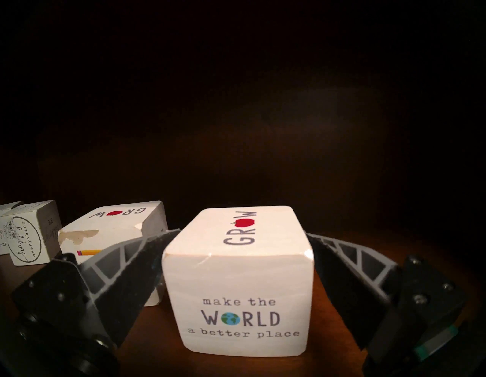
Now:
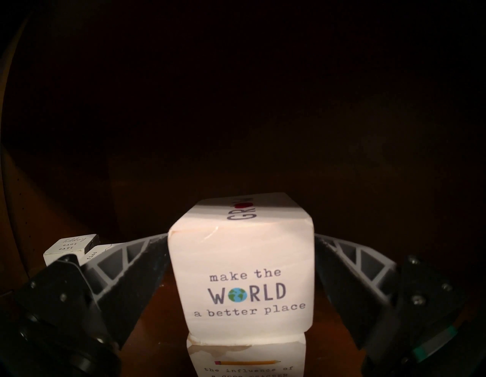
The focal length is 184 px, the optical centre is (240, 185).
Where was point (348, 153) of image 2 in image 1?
[233, 117]
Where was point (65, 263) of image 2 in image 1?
on the gripper
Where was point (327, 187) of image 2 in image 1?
[219, 147]
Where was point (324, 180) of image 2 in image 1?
[216, 140]
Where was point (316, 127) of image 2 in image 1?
[207, 95]
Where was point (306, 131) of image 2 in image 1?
[200, 99]
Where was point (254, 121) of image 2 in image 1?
[159, 91]
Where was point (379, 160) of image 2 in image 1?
[257, 121]
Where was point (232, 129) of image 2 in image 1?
[140, 99]
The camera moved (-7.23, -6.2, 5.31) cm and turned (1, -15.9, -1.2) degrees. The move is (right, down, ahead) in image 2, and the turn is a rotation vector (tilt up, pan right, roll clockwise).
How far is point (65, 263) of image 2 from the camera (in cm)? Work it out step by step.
In image 1: it moves with the camera, so can't triangulate
Depth: about 4.7 cm
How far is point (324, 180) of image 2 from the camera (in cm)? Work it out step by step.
In image 1: (216, 140)
Lens distortion: small
Without the rotation = (216, 140) rotated by (-1, 15.9, 1.2) degrees = (268, 143)
Shift in x = 268 - 324 = -56 px
Pixels from centre = 268 - 240 = 28 px
Depth = (focal length * move right - pixels from centre * move ahead) / shift = (184 * (-7.23) - 28 * 5.31) / (-56) = (-1330.32 - 148.68) / (-56) = -1479 / (-56) = 26.4 cm
